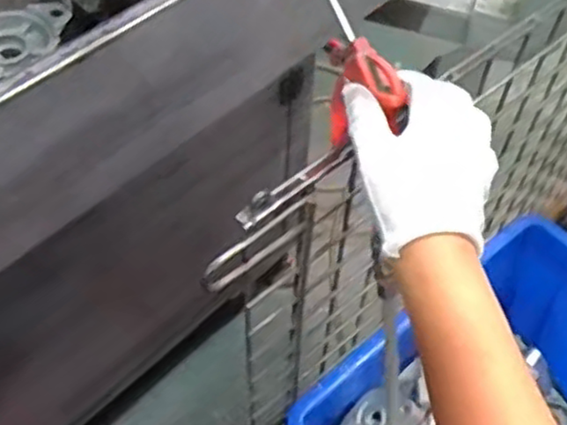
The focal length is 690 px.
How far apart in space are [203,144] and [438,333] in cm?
51.9

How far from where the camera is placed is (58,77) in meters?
0.465

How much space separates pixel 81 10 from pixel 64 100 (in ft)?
0.242

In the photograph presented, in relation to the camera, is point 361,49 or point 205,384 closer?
point 361,49

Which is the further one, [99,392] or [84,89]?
[99,392]

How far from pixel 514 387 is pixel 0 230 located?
0.364m

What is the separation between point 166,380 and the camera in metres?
1.237

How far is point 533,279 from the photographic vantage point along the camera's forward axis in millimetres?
897

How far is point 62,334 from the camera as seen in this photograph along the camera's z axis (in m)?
0.837

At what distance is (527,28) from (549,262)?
0.412 meters

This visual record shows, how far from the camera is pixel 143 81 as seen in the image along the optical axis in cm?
53.3

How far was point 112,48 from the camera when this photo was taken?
48.3cm

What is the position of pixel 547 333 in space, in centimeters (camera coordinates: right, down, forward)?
(36.3, 16.7, 93.2)

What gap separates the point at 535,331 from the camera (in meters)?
0.937

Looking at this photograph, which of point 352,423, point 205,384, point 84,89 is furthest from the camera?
point 205,384

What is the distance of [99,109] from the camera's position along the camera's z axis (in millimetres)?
512

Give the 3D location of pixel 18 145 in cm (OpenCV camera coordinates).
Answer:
(-17.7, -4.5, 47.6)

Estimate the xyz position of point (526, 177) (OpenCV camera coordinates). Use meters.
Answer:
(0.313, -0.045, 0.872)

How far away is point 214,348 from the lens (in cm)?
126.1

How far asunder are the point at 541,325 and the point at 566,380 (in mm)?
90

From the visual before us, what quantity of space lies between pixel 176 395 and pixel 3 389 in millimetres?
434

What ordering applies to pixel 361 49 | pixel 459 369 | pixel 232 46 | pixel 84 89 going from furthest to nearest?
1. pixel 232 46
2. pixel 84 89
3. pixel 361 49
4. pixel 459 369

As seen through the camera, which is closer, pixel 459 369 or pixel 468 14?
pixel 459 369
